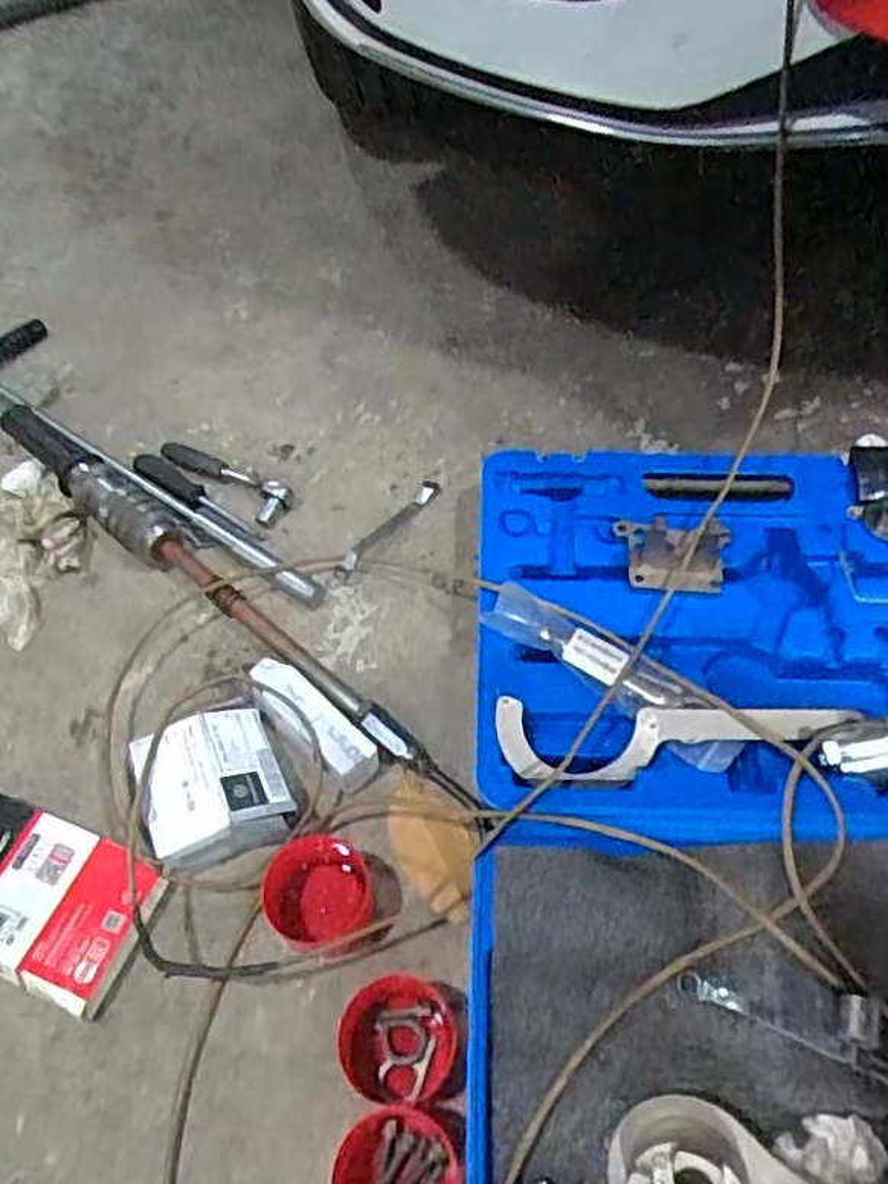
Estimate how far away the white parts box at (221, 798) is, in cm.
58.8
